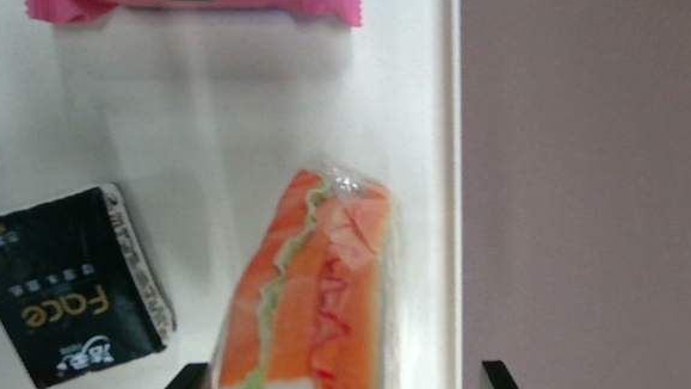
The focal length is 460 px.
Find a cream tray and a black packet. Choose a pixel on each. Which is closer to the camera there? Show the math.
Cream tray: at (171, 102), depth: about 19.8 cm
Black packet: at (75, 285), depth: about 17.7 cm
Comparison: 17.7 < 19.8
Answer: black packet
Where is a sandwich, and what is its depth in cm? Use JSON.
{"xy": [308, 315], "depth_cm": 12.8}
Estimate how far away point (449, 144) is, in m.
0.220
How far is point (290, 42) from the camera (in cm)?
20.2
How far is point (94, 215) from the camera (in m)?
0.178
